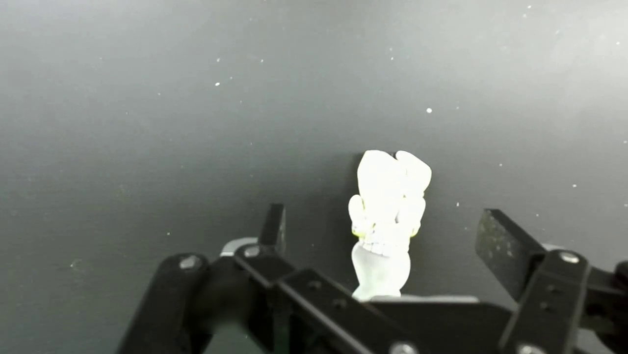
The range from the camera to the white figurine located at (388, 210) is eight inches.
